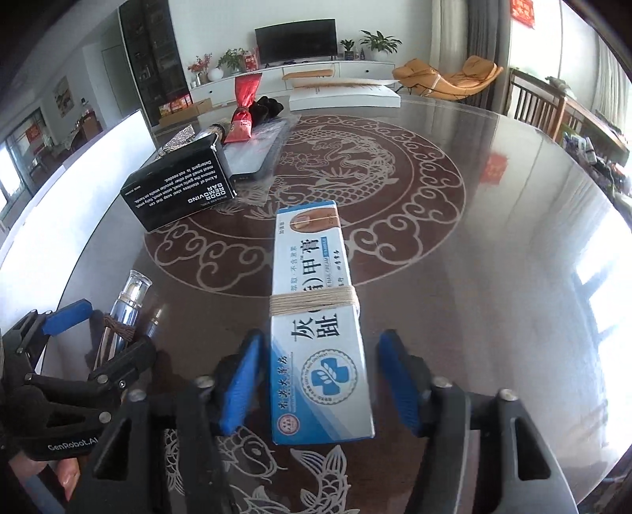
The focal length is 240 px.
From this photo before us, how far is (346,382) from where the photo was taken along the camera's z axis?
9.3cm

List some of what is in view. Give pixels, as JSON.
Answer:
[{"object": "clear plastic sleeve", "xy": [257, 146]}]

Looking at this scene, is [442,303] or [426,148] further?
[426,148]

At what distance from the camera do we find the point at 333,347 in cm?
10.3

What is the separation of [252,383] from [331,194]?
168mm

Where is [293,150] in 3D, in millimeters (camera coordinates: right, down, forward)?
(-32, -148, 271)

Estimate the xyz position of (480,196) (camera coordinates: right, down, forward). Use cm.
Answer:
(16.3, -7.6, 20.0)

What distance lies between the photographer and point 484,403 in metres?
0.06

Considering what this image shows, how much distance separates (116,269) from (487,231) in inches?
13.78

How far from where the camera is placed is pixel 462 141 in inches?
11.00

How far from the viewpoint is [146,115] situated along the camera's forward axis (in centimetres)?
220.2

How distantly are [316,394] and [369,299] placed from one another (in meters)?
0.07

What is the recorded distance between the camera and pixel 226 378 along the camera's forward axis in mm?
78

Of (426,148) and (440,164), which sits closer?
(440,164)

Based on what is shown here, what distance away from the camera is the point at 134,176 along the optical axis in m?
0.17

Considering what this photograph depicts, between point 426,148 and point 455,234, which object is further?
point 426,148

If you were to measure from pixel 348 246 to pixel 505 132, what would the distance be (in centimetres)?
48.0

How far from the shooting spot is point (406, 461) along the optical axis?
88mm
